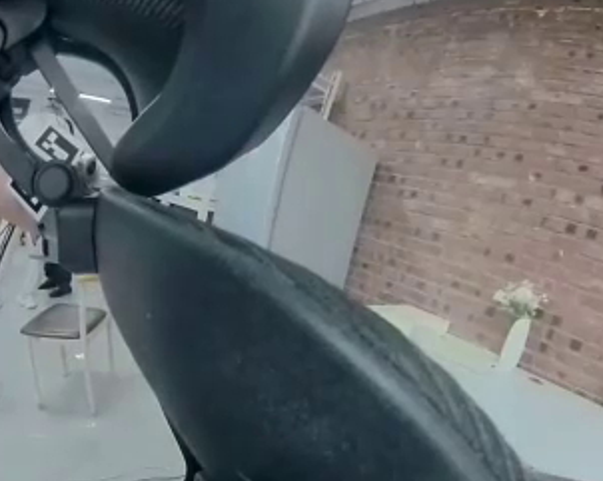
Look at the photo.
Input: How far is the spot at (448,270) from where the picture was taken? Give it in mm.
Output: 1226 mm.
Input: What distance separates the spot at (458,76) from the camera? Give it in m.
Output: 1.358 m.
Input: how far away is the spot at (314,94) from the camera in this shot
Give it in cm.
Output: 208.9 cm.
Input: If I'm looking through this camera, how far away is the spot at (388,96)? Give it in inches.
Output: 67.1 in.
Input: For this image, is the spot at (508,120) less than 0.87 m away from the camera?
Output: No.
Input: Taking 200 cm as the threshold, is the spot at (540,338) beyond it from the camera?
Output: No.
